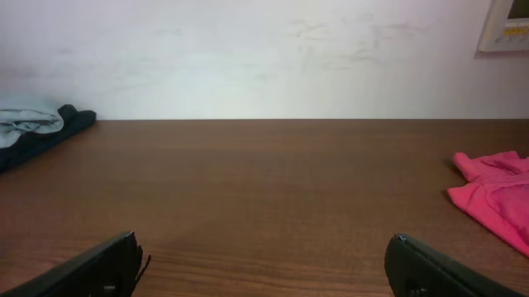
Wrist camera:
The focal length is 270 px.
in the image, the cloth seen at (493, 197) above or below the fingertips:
above
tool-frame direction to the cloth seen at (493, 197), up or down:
down
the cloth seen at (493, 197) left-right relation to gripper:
right
